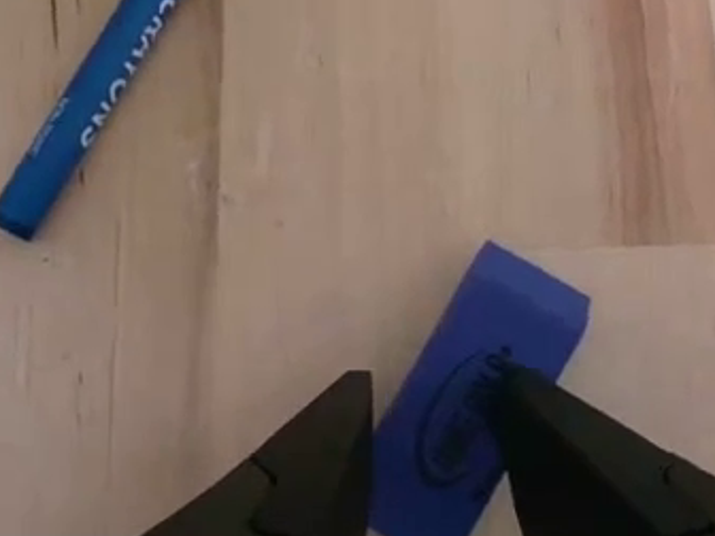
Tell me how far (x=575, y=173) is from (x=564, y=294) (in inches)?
0.75

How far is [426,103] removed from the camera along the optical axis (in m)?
0.106

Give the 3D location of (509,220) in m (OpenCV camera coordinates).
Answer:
(0.023, -0.007, 0.103)

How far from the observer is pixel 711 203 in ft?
0.339

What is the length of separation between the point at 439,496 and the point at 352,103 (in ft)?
0.198

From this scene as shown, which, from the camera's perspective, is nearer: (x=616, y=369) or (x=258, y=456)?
(x=258, y=456)

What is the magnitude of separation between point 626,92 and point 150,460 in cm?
9.0

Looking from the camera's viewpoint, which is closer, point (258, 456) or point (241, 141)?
point (258, 456)

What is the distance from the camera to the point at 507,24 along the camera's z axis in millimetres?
108

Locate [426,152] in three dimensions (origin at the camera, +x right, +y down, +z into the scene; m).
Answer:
(0.011, -0.018, 0.105)

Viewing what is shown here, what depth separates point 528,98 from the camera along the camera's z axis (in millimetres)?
106

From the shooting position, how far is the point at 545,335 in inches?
4.01

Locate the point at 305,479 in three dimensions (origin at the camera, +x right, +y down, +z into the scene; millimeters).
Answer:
(-5, 21, 69)

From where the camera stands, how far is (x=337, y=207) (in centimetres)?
10.3

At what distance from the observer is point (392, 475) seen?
0.324ft

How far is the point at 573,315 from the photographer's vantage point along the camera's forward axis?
10.0 cm

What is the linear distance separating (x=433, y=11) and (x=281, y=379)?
2.42 inches

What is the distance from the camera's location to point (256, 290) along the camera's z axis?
0.332ft

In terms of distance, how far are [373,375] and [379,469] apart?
13 millimetres

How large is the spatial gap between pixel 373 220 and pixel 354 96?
2.0cm
